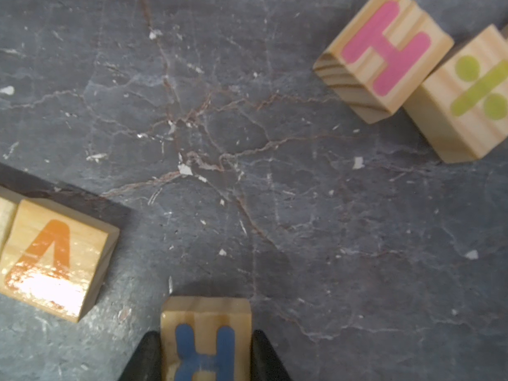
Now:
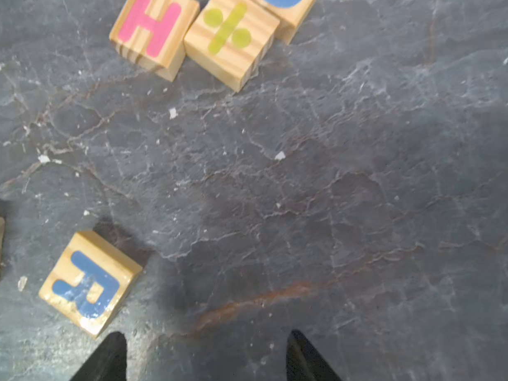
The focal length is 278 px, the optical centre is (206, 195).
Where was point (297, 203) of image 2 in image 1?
[476, 316]
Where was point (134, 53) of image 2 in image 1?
[349, 80]
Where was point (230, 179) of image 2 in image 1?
[406, 264]
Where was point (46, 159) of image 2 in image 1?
[188, 171]
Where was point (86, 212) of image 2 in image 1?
[223, 252]
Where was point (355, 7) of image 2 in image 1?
out of view
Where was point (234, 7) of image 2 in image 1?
[496, 63]
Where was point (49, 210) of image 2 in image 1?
[177, 235]
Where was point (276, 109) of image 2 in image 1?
[483, 197]
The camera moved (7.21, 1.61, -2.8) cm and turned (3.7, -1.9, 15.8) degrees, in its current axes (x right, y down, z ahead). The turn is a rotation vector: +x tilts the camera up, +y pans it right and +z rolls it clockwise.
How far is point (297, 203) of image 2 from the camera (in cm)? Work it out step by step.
In image 1: (476, 316)
Lens distortion: small, but non-square pixels can throw off triangulation
Estimated depth ≈ 12.6 cm
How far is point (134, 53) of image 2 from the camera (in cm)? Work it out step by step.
In image 1: (349, 80)
Lens distortion: small, but non-square pixels can throw off triangulation
Estimated depth ≈ 12.2 cm
